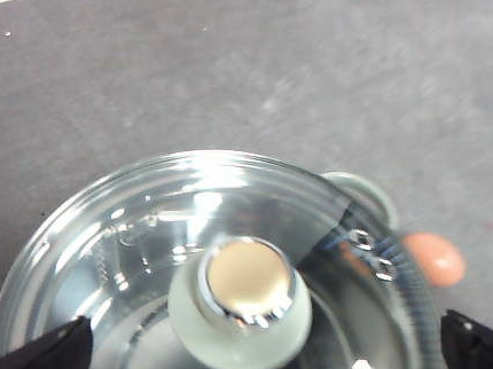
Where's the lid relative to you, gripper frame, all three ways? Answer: That's 0 mm to the right, 72 mm down and 88 mm forward.
